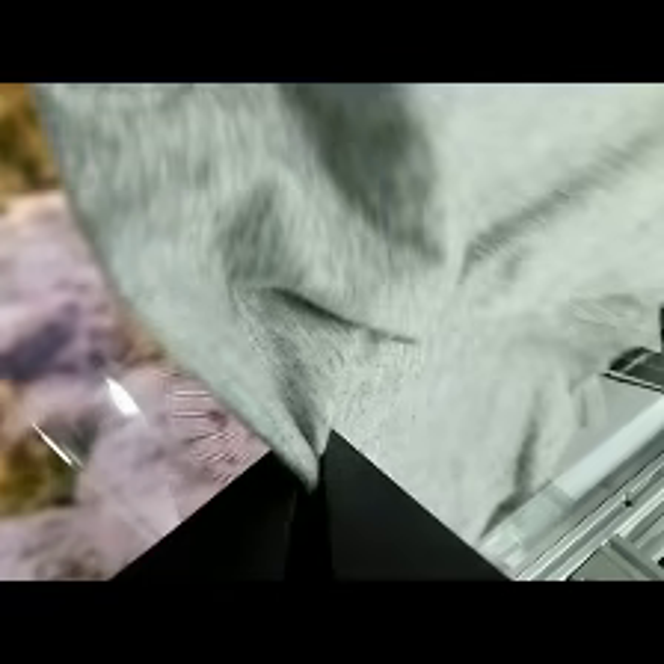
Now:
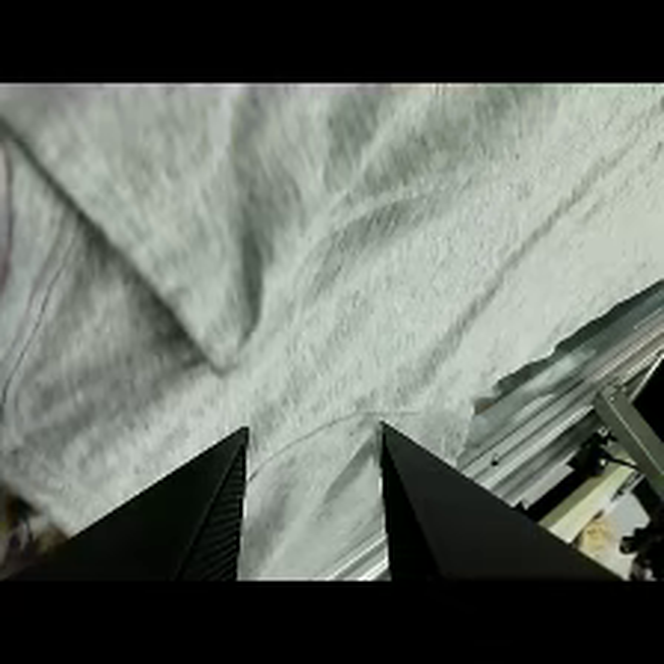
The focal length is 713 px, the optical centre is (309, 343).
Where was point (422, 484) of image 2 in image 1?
on the gripper
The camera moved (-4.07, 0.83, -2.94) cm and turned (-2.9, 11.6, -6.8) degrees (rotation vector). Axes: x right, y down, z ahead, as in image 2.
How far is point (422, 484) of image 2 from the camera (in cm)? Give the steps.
Same point in image 1: it moves with the camera, so can't triangulate
Depth ≈ 13.7 cm
